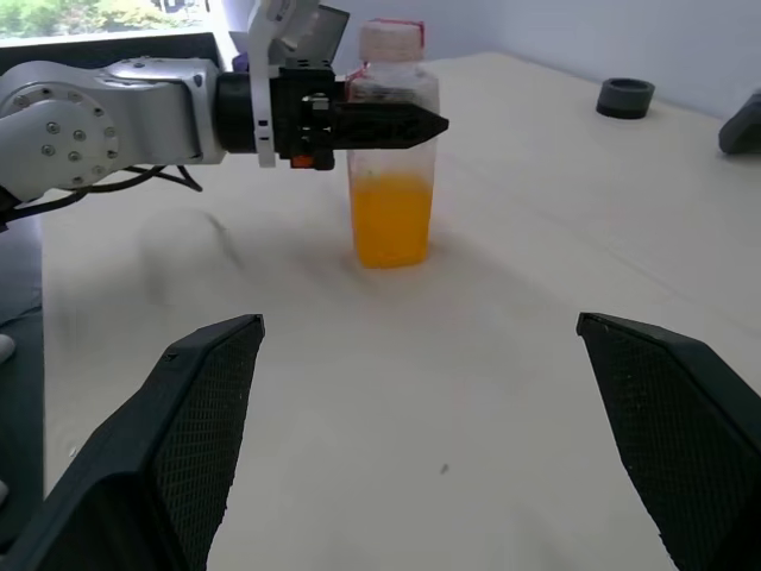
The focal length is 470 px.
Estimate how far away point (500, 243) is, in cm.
37.3
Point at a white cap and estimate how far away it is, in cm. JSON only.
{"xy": [387, 41], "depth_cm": 25.6}
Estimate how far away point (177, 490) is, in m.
0.063
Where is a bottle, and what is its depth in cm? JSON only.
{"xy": [389, 181], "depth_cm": 30.0}
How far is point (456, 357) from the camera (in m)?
0.278
